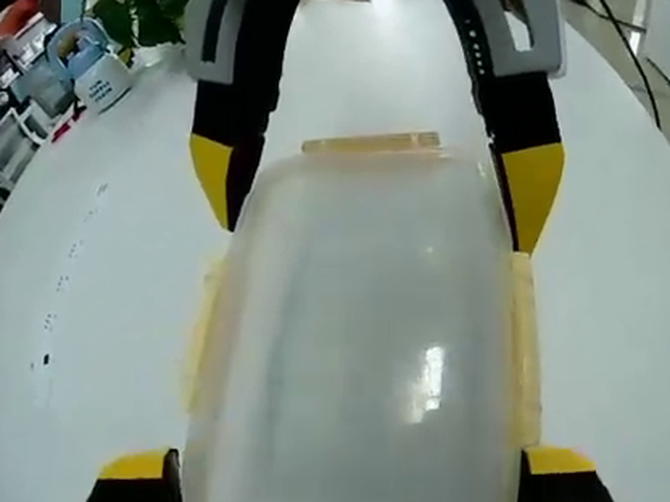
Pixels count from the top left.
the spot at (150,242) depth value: 0.258 meters.
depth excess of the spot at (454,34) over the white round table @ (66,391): 0.128 meters.
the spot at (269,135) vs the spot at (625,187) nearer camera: The spot at (625,187).
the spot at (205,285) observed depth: 0.217 meters.
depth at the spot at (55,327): 0.246 meters.
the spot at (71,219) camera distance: 0.334 meters.
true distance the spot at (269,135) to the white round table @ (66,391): 0.286 meters.
